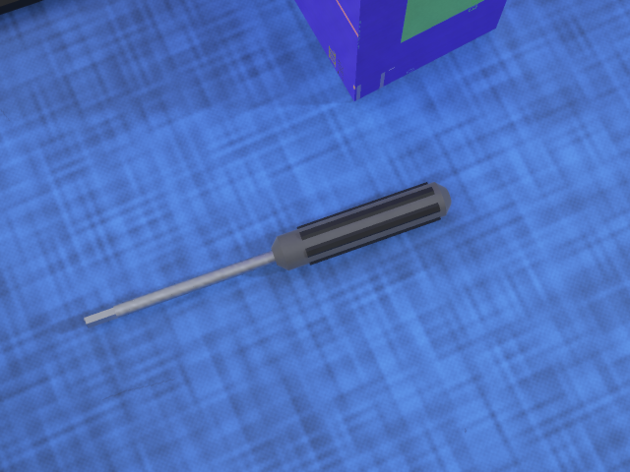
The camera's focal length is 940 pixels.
Question: what depth is the screwdriver at x=311, y=243 at
Tell me briefly.
Answer: It's 29.5 centimetres away.

Question: Give the 3D distance separating the spot at pixel x=351, y=39 and the spot at pixel x=318, y=61. Tell me briefly.
Answer: Somewhere around 4.6 centimetres.

Question: How far does the spot at pixel x=318, y=61 lie from the point of view of this shot? Tell me briefly.
Answer: That's 32.2 centimetres.

Question: Give me the depth of the spot at pixel x=459, y=291. Tell me briefly.
Answer: Roughly 30.3 centimetres from the viewpoint.

